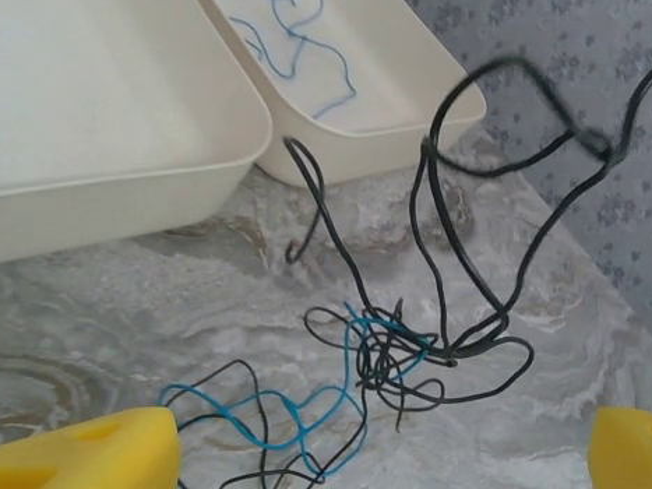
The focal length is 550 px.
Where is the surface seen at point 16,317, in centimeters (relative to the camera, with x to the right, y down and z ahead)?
(-15.8, 3.7, 29.4)

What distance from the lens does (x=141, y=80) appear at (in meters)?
0.429

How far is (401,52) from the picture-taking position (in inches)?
23.14

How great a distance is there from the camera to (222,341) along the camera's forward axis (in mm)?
338

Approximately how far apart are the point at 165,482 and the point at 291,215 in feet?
1.108

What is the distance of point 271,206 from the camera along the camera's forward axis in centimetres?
42.2

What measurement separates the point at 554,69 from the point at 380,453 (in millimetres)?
531

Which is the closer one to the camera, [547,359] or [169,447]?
[169,447]

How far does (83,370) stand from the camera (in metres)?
0.293

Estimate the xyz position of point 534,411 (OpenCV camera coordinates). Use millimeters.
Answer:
(165, 132, 423)

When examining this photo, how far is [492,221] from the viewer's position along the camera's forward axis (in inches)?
21.77

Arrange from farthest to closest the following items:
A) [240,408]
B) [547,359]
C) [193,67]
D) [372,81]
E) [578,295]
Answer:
[372,81] > [578,295] > [547,359] > [193,67] > [240,408]

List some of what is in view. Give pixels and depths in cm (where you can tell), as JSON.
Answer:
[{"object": "blue-and-black cables", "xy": [390, 354]}, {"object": "table", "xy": [62, 316], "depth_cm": 30.4}]

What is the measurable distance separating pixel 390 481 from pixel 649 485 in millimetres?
284

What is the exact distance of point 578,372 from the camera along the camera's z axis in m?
0.476

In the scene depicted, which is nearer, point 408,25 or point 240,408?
point 240,408

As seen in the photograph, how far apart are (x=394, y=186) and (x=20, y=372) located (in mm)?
334

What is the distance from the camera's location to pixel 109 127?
0.389m
